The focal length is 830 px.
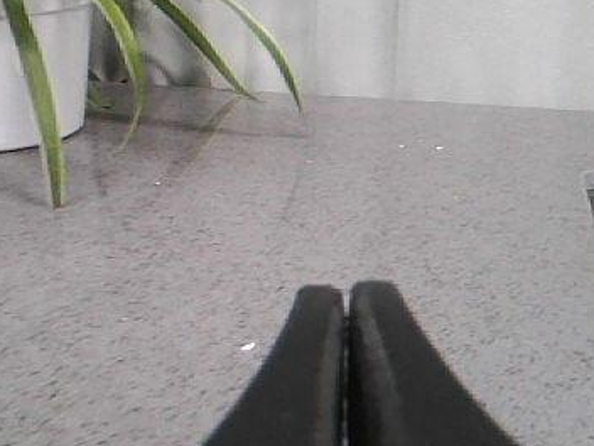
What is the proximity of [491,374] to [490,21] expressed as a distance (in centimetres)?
47.4

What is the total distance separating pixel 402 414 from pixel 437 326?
1.075 ft

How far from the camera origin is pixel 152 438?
1.072 ft

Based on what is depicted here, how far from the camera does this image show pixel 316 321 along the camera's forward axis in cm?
10.3

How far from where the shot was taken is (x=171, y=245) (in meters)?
0.489

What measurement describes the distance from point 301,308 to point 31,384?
0.280 meters

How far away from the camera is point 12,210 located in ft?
1.756

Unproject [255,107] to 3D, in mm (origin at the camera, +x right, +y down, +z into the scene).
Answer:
(-38, -108, 771)

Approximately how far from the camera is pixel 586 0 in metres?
0.738

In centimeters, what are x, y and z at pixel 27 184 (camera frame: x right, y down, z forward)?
(-18.5, -2.6, 57.8)

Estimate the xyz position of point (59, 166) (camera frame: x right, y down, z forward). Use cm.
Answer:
(-15.0, -3.6, 53.0)

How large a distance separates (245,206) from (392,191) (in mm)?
103

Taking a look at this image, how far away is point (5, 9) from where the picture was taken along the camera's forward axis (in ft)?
1.783

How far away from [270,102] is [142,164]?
20.6 cm

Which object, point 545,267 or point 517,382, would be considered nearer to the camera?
point 517,382

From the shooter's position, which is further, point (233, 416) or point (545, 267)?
point (545, 267)

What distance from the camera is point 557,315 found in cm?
41.9

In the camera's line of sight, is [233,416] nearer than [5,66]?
Yes

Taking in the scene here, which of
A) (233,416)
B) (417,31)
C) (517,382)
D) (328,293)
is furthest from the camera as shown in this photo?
(417,31)

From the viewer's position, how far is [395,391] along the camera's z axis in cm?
8.8

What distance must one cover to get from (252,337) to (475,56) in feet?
1.551

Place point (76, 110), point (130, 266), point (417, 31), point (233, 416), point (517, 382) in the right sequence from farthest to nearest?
point (417, 31) → point (76, 110) → point (130, 266) → point (517, 382) → point (233, 416)

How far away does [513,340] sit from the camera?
0.396 m
